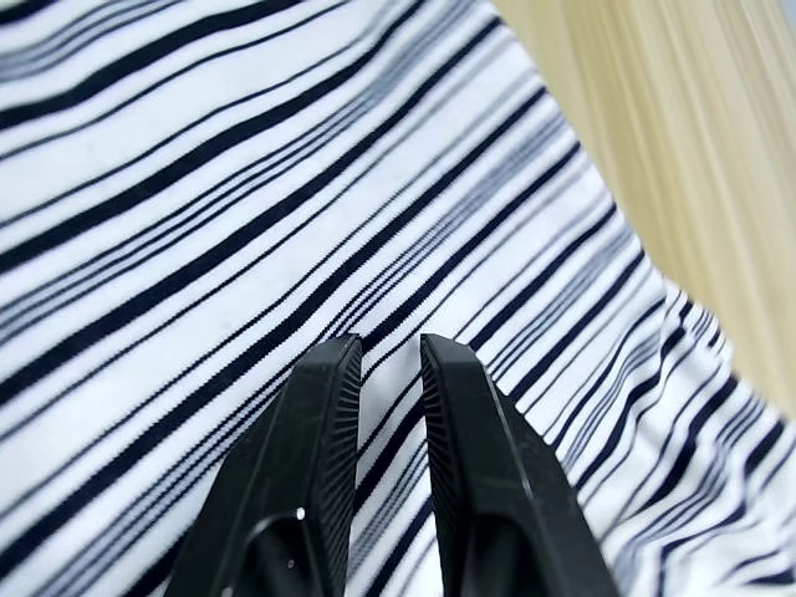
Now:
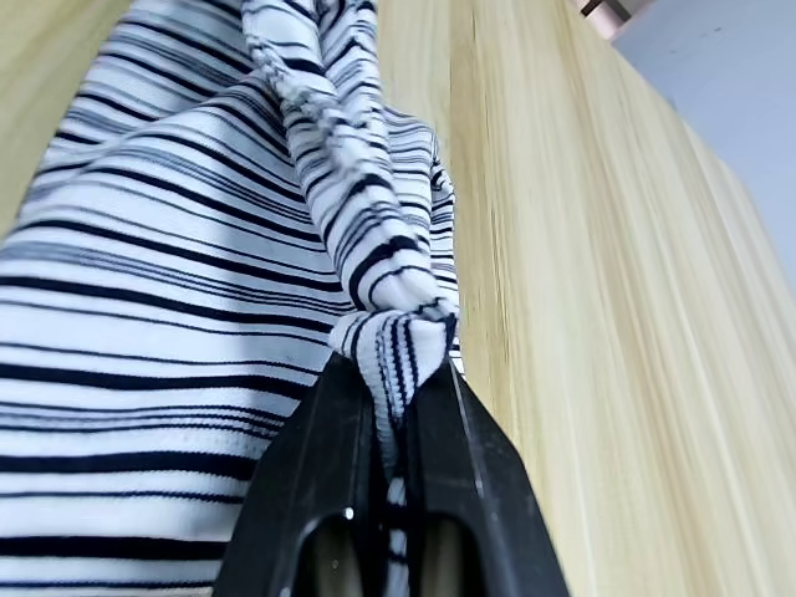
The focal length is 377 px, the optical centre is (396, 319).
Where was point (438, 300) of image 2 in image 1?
moved
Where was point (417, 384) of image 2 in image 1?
moved
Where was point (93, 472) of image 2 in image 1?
moved
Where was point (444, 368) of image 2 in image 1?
on the gripper
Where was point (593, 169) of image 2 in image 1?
out of view
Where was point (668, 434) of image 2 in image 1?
[726, 330]
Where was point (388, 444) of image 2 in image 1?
moved
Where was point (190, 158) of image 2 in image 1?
out of view
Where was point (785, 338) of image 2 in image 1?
out of view
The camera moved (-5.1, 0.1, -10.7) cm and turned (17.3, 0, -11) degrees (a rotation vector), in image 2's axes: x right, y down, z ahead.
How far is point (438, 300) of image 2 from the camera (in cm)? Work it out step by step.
Match in image 1: it moved, so can't triangulate
Depth ≈ 7.3 cm
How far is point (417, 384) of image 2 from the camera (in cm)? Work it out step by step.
Match in image 1: it moved, so can't triangulate
Depth ≈ 6.6 cm
